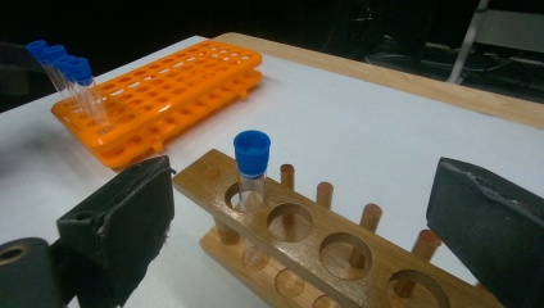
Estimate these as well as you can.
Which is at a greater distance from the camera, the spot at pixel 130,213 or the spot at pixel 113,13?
The spot at pixel 113,13.
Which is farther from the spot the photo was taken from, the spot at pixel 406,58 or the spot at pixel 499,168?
The spot at pixel 406,58.
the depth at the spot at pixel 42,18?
33.8 inches.
